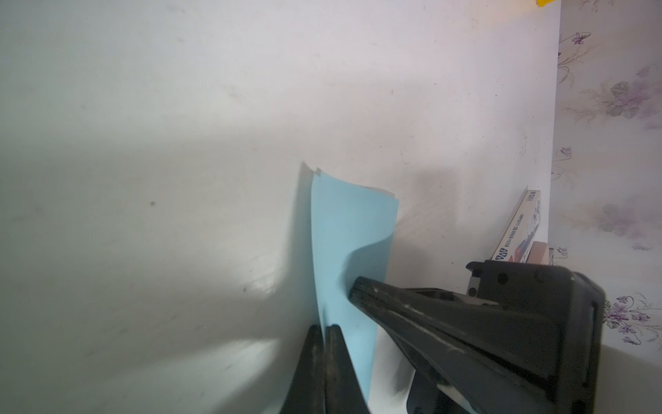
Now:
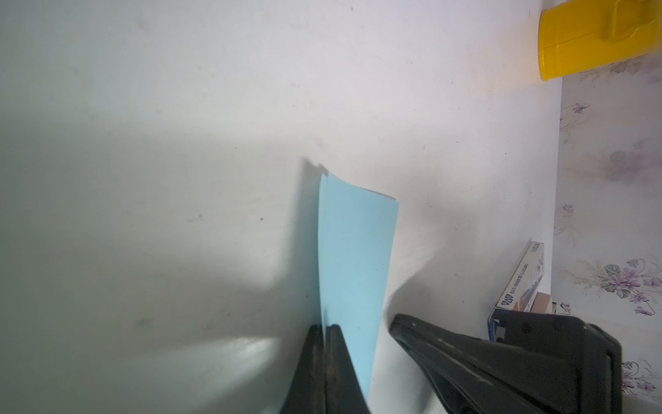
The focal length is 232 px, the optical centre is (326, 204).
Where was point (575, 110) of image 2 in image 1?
[575, 41]
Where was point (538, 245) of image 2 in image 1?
[534, 193]
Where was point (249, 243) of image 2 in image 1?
[137, 238]
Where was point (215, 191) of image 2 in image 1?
[56, 174]
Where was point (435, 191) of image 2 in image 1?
[410, 145]
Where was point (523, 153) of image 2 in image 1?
[516, 93]
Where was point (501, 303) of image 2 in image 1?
[495, 258]
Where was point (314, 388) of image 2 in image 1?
on the gripper
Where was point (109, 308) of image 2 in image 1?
out of view
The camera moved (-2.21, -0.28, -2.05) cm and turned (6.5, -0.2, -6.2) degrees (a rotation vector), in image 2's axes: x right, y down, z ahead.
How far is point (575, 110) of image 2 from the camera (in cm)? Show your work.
Same point in image 1: (575, 41)
Lens distortion: small, but non-square pixels can throw off triangulation
Estimated depth ≈ 55.6 cm
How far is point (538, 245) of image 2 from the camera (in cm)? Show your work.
Same point in image 1: (534, 193)
Lens distortion: small
Corrected for the turn = (534, 193) rotated by (-6.5, 0.2, 6.2) degrees = (535, 242)
Shift in x = 535 − 538 = -3 px, too small to triangulate
Estimated depth ≈ 35.9 cm
